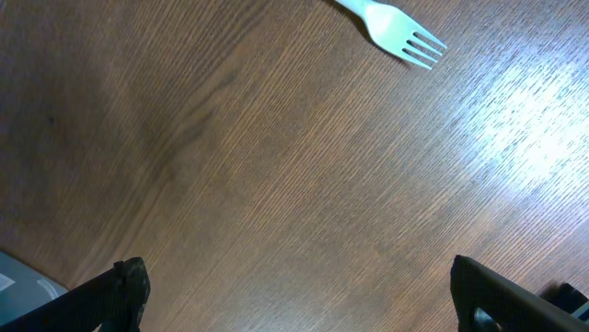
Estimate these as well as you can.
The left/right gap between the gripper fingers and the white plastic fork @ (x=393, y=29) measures 2.7 inches right.
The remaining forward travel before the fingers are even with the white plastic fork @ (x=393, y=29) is 6.0 inches.
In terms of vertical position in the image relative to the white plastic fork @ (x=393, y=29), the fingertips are further down.
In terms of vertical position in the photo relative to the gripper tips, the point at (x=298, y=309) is further down.
